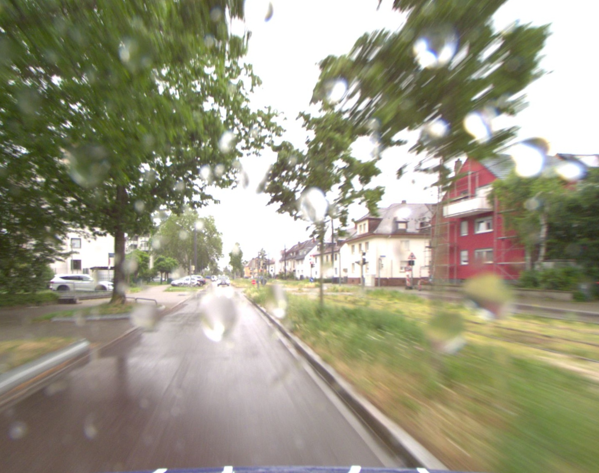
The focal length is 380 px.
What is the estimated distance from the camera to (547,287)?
26.3m

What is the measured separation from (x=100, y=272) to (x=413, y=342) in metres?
43.0

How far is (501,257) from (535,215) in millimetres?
9960

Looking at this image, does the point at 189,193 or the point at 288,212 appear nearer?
the point at 288,212

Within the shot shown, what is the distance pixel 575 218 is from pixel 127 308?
83.3 feet

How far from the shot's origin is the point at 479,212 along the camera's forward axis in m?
35.8

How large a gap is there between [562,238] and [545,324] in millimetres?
17221

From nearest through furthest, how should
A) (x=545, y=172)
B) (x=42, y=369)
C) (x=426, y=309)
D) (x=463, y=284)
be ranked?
(x=42, y=369) < (x=426, y=309) < (x=545, y=172) < (x=463, y=284)

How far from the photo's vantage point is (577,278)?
25149 mm

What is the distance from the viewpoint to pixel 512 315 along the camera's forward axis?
15.6 meters

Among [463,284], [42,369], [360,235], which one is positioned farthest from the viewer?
[360,235]

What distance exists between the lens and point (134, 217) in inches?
560

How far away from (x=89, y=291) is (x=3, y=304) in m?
13.3

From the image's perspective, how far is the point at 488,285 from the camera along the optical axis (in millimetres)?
33229

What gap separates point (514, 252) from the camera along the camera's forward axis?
109 ft

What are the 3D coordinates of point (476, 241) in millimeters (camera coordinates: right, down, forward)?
(14998, 681, 37193)

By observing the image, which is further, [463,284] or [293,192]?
[463,284]

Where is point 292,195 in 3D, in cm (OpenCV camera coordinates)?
(-34, -118, 1128)

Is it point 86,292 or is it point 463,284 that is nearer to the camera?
point 86,292

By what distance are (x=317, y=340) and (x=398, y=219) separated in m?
47.2

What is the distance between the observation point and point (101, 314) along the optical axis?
12874mm

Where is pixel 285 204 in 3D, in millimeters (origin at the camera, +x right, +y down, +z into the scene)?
(-539, -900, 11308)

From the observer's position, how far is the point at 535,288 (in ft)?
92.1
